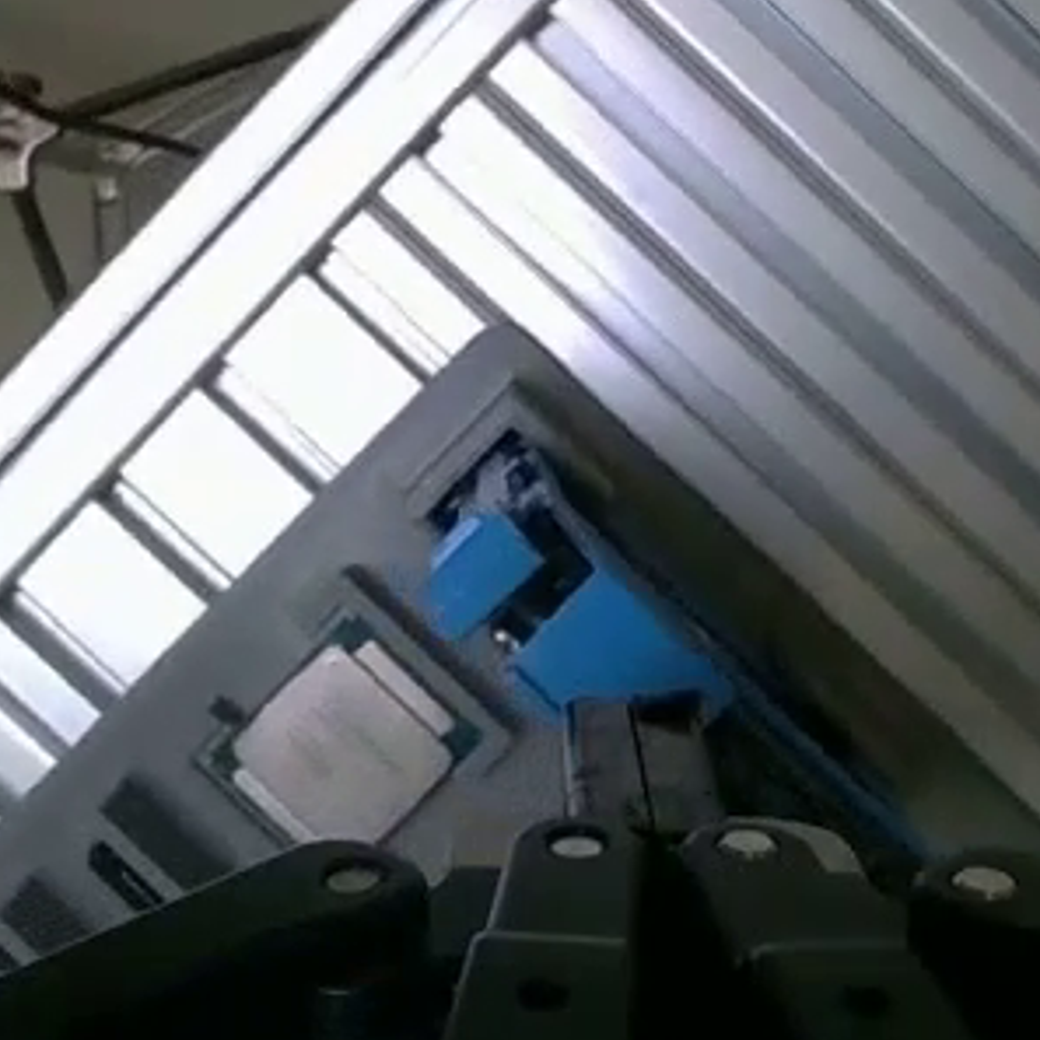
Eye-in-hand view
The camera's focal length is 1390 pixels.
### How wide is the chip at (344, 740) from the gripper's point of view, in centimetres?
4.5 centimetres.

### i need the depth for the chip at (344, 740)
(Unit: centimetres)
33.2 centimetres.

